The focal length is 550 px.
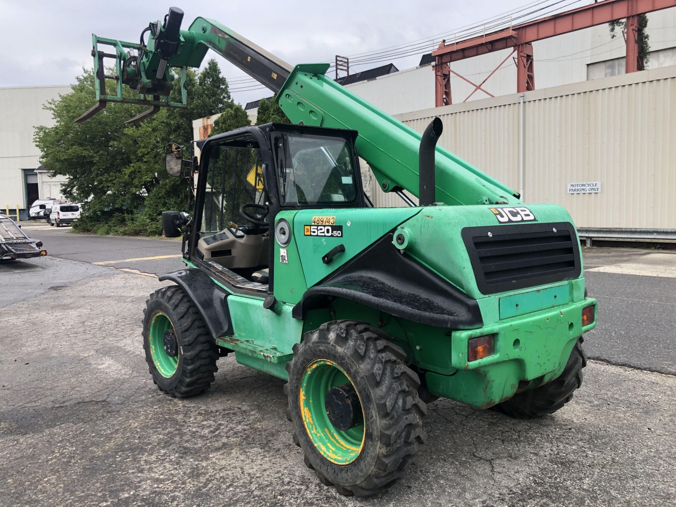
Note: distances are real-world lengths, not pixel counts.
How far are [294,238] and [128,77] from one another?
12.8 feet

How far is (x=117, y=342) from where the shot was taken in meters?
6.77

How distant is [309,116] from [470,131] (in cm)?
1302

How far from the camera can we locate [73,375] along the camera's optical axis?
5.44 m

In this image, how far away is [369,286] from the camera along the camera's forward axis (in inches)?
121

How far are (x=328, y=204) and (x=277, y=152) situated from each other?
554 mm

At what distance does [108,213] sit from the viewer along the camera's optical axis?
99.4ft

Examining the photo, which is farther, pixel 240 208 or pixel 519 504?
pixel 240 208

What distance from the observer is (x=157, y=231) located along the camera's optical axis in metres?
26.5

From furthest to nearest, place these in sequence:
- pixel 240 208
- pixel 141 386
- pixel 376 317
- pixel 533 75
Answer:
pixel 533 75 → pixel 141 386 → pixel 240 208 → pixel 376 317

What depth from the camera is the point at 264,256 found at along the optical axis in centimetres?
484

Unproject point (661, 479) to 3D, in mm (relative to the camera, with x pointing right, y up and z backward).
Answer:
(1836, -1286, -3117)

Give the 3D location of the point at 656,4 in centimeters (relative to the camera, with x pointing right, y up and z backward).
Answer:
(968, 757, -1666)

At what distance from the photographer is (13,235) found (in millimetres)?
15227

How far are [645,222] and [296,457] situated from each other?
43.0ft

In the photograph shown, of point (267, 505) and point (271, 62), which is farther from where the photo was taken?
point (271, 62)

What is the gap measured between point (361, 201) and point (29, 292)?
29.2ft

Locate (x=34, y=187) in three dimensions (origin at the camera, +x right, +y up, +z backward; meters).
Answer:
(-30.29, 6.63, -54.78)

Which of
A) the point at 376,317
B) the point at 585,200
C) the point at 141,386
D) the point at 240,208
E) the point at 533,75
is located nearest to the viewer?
the point at 376,317

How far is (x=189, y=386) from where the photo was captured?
4.48 meters

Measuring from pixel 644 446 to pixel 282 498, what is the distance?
7.72 ft

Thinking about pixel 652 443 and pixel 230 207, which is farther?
pixel 230 207

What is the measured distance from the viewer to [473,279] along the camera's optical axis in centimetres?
284
